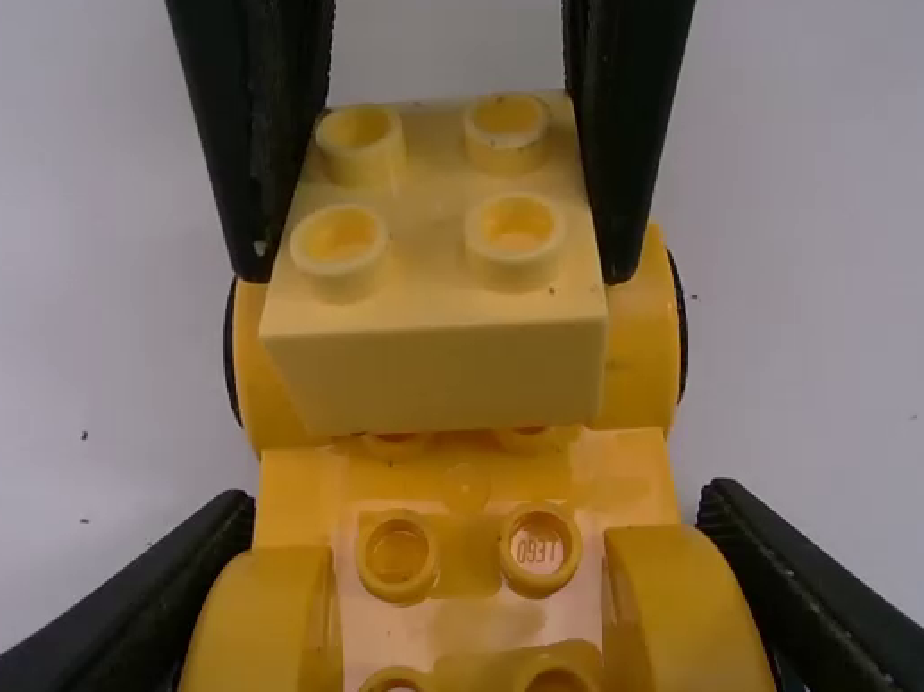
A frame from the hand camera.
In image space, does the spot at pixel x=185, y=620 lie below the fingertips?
yes

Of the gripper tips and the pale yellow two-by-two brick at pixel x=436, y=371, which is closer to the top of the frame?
the pale yellow two-by-two brick at pixel x=436, y=371

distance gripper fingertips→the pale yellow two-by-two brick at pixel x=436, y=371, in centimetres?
roughly 3.6 centimetres

